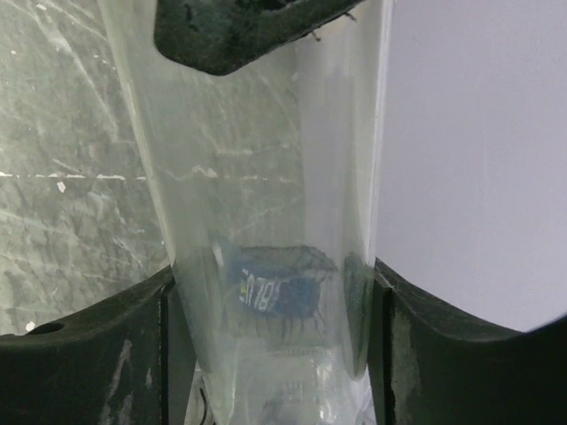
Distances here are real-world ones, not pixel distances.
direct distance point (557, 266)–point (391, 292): 58 cm
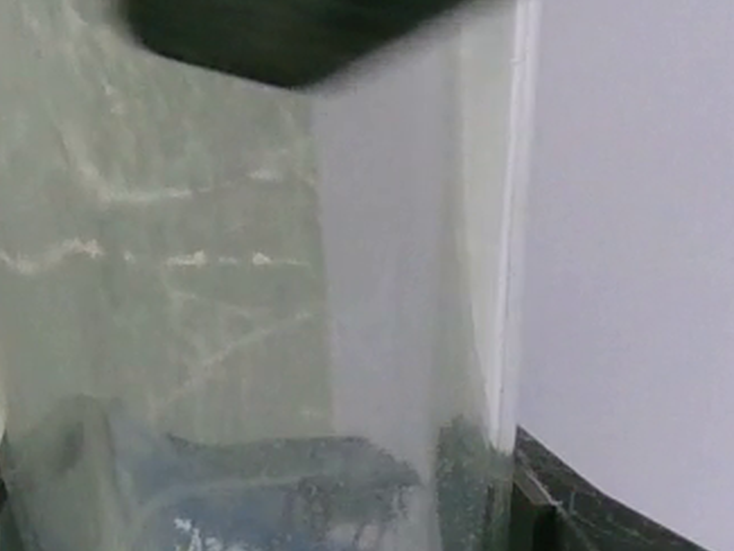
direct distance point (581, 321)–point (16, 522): 57 cm
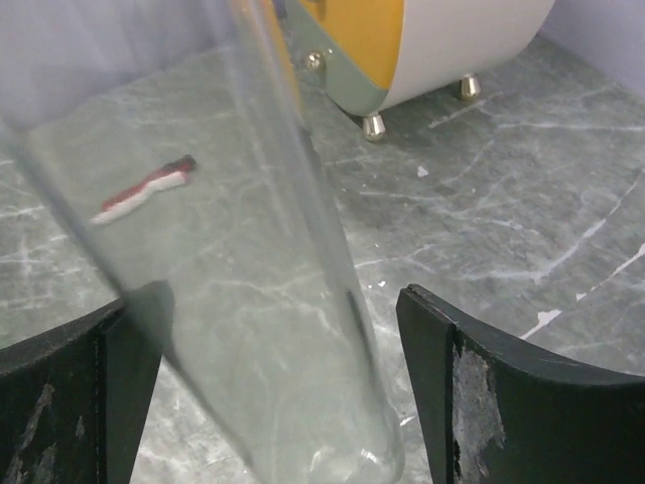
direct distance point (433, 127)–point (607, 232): 20 cm
